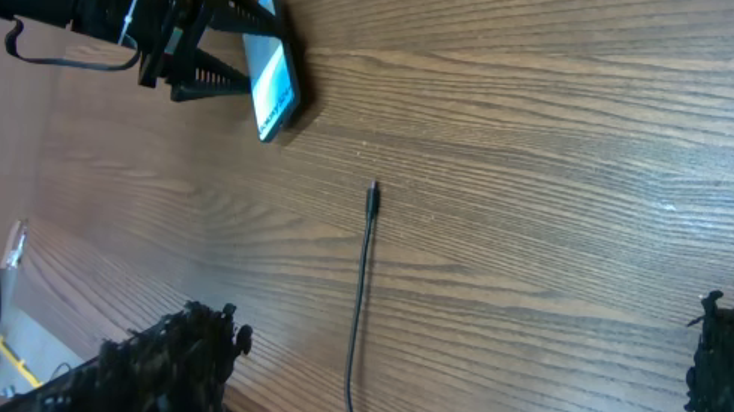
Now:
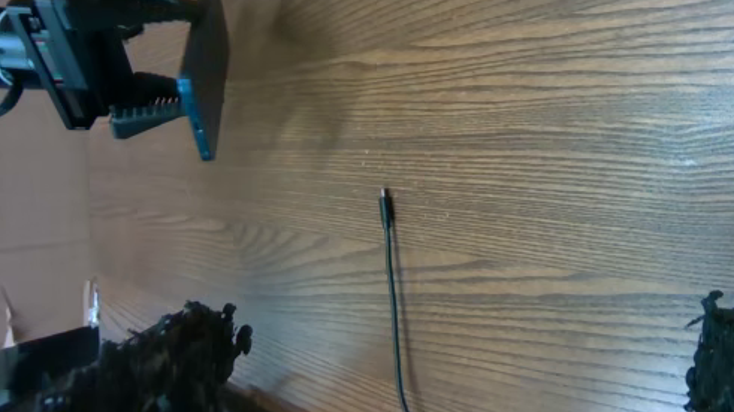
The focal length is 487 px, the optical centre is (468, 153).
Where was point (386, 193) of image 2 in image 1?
[376, 186]
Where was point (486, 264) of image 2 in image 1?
[461, 270]
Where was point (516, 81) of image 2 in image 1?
[526, 106]
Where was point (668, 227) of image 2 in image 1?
[640, 262]
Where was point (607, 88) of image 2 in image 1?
[608, 128]
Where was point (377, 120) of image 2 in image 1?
[382, 115]
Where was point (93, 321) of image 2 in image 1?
[11, 264]
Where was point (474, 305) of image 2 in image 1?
[440, 307]
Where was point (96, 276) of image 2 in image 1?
[29, 218]
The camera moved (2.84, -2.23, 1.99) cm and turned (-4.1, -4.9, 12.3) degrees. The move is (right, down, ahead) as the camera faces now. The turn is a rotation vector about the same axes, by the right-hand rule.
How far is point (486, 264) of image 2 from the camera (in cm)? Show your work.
Same point in image 1: (461, 270)
Lens distortion: small
With the camera's turn undone = (461, 270) rotated by (4.1, 4.9, -12.3) degrees = (523, 229)
Disparity in x = 523 - 486 = 37 px
Pixels from centre = 523 - 468 = 55 px
Depth = (focal length * move right - pixels from centre * move ahead) / disparity = (487 * 2.84 - 55 * 1.99) / 37 = (1383.08 - 109.45) / 37 = 1273.63 / 37 = 34.4 cm
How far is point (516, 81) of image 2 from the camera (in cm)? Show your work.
Same point in image 1: (526, 106)
Lens distortion: small
With the camera's turn undone = (526, 106) rotated by (4.1, 4.9, -12.3) degrees = (554, 54)
Disparity in x = 554 - 516 = 38 px
Pixels from centre = 554 - 468 = 86 px
Depth = (focal length * move right - pixels from centre * move ahead) / disparity = (487 * 2.84 - 86 * 1.99) / 38 = (1383.08 - 171.14) / 38 = 1211.94 / 38 = 31.9 cm
